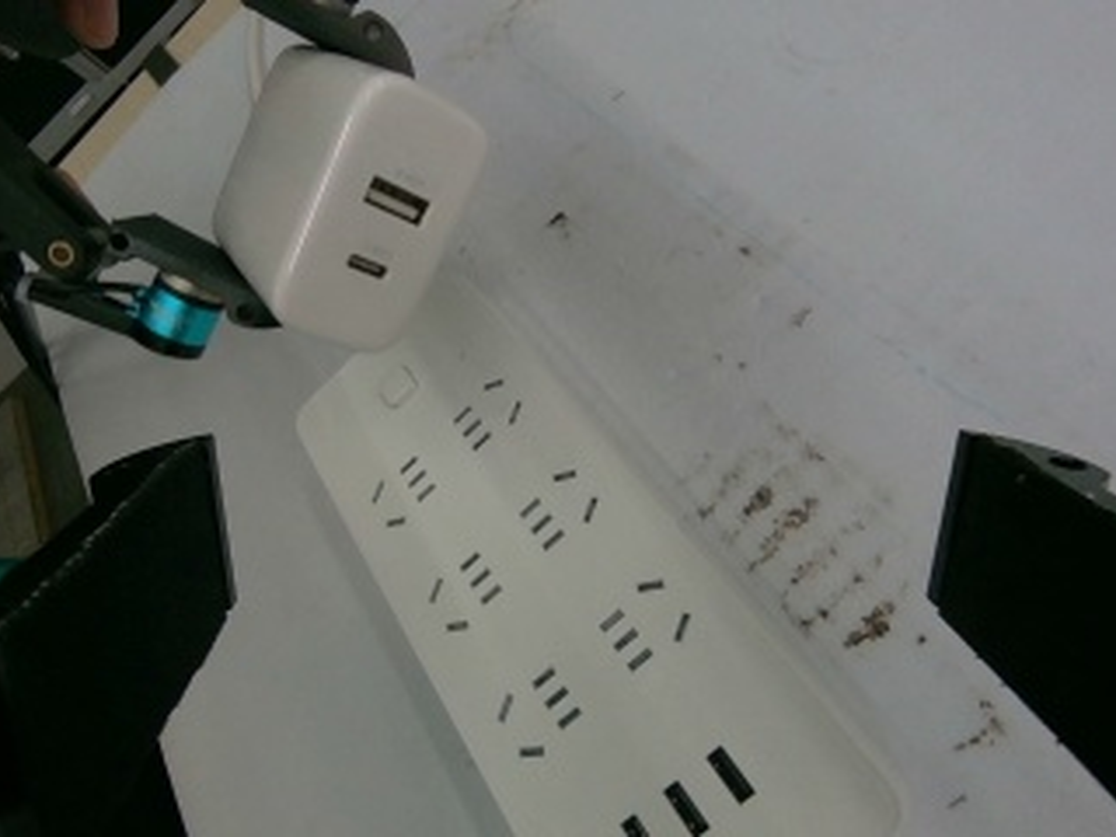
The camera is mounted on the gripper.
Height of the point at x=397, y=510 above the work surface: 1.1 in.
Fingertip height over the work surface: 5.2 in.
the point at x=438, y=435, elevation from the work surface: 1.1 in.
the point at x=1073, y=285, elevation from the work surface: 0.0 in.
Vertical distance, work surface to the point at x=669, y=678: 1.1 in.
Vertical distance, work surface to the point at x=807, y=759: 1.1 in.
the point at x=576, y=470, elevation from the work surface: 1.1 in.
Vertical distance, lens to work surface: 9.1 in.
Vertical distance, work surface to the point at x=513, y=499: 1.1 in.
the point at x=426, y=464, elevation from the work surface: 1.1 in.
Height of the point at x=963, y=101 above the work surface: 0.0 in.
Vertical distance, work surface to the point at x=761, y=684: 1.1 in.
